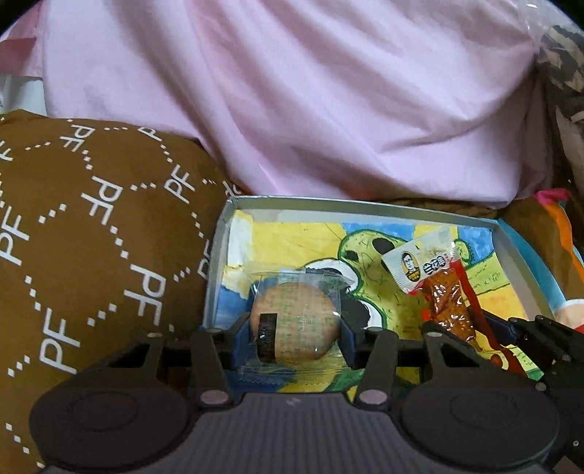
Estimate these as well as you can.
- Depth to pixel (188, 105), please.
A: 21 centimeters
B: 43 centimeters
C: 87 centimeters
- A
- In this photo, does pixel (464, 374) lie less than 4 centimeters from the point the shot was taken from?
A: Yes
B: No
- B
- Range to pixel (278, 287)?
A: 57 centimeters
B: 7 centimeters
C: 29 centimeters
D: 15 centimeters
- D
